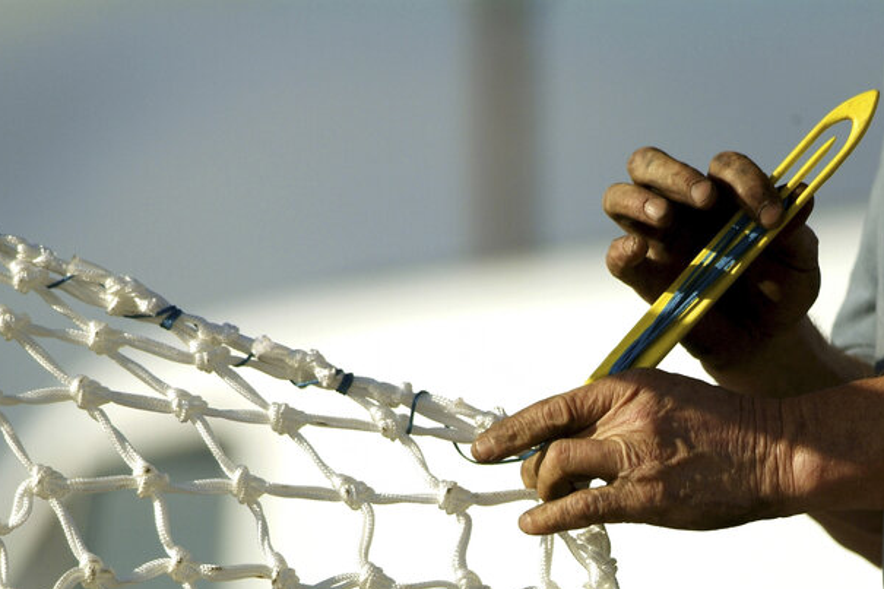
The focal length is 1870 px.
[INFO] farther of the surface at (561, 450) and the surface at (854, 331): surface at (854, 331)
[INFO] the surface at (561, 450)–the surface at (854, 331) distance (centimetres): 40.0
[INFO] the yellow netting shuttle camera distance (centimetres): 98.0
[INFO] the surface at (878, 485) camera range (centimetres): 88.0
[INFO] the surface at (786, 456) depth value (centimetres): 87.8
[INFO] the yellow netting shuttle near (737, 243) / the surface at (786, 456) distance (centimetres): 14.8
